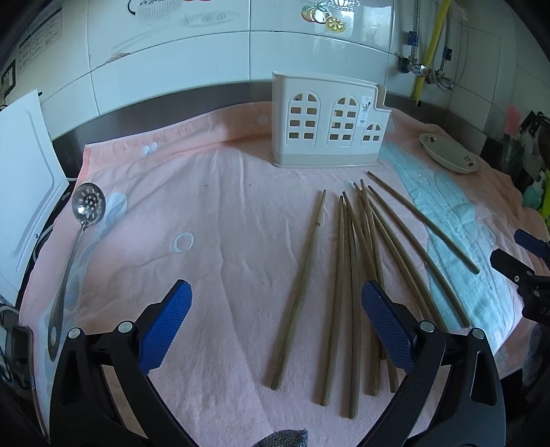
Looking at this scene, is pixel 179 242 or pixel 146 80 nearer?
pixel 179 242

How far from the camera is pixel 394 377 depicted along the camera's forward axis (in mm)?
114

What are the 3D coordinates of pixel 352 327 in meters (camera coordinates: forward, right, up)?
(0.156, 0.063, -0.089)

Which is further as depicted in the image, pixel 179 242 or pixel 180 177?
pixel 180 177

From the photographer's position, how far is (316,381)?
124 millimetres

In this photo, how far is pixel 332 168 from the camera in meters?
0.325

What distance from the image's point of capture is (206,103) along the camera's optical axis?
1.100ft

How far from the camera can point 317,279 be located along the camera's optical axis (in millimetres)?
189

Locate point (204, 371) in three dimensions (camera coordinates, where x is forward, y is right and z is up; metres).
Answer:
(0.125, -0.056, -0.114)

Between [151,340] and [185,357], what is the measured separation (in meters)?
0.092

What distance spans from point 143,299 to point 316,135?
0.981 ft

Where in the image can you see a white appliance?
(23, 185)

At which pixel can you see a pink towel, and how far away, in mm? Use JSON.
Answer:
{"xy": [223, 213], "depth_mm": 244}

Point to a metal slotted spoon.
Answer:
[84,221]

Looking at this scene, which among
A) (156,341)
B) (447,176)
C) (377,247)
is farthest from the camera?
(447,176)

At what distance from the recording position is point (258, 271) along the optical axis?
19.3cm

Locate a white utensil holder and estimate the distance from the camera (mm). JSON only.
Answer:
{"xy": [328, 126], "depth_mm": 278}

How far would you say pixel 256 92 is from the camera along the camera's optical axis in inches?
13.65

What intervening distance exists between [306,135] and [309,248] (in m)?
0.169

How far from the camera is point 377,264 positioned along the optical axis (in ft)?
0.630

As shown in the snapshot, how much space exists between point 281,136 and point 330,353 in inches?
10.73
